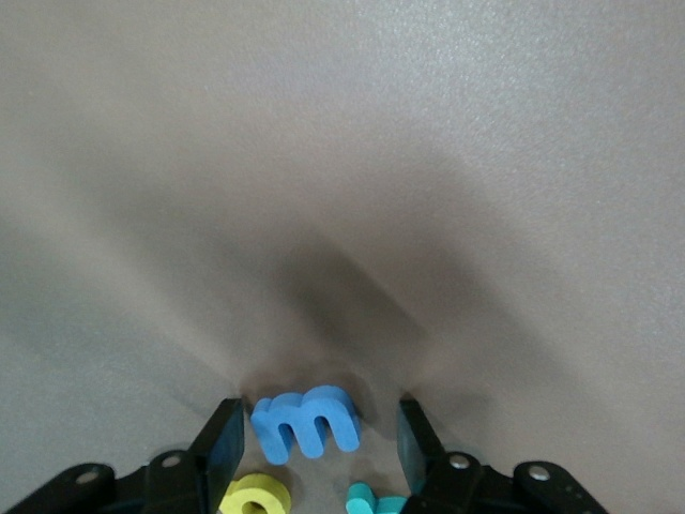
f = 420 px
Q1. Of the two, the spot at x=148, y=452 and the spot at x=557, y=488, which one is farther back? Format: JSON
A1. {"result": "spot at x=148, y=452"}

Q2. Guess how far the spot at x=373, y=287 is from the lens. In centimetres, please. Format: JSON
A2. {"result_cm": 13.7}

Q3. what is distance of the spot at x=287, y=216 to the camera
In centimetres, please. Format: JSON
A3. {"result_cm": 13.3}

